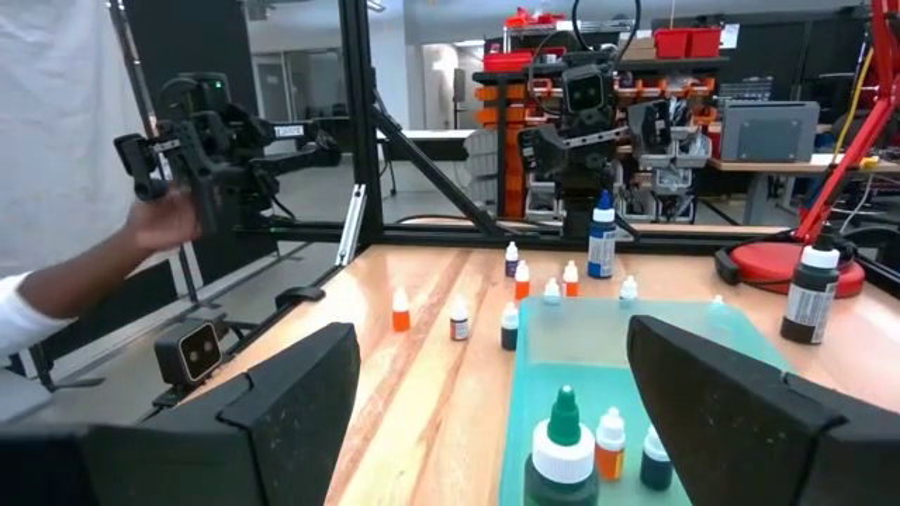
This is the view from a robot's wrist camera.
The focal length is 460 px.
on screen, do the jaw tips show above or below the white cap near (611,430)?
The jaw tips appear above the white cap near (611,430) in the picture.
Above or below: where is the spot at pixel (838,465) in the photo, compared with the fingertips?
The spot at pixel (838,465) appears below the fingertips in the photo.
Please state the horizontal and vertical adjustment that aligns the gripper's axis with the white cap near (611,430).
In the tool frame, pointing the fingers straight at the white cap near (611,430) calls for a shift of 9.2cm right and 15.1cm down.
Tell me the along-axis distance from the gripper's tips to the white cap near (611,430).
Ignoring sideways offset, the white cap near (611,430) is ahead of the fingertips along the approach axis by 13.7cm.
